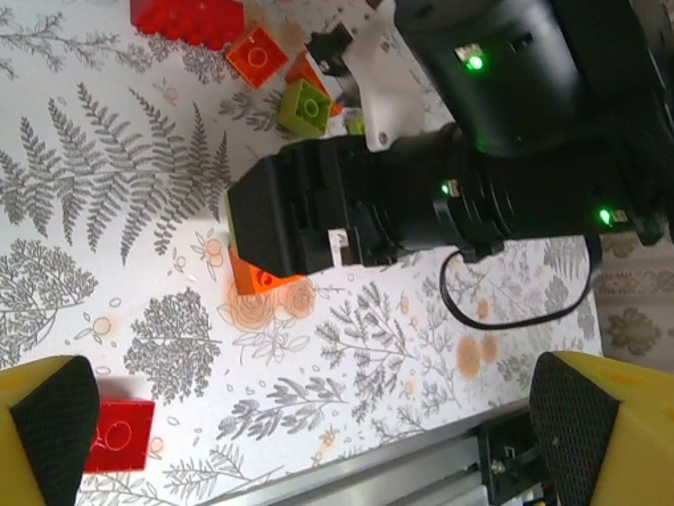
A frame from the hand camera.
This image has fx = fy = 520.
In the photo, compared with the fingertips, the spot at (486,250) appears higher.
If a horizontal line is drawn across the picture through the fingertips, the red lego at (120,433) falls below it.
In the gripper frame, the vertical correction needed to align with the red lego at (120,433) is 5.5 inches down.
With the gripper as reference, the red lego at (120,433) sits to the left.
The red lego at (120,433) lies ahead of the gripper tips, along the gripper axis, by 3.9 inches.
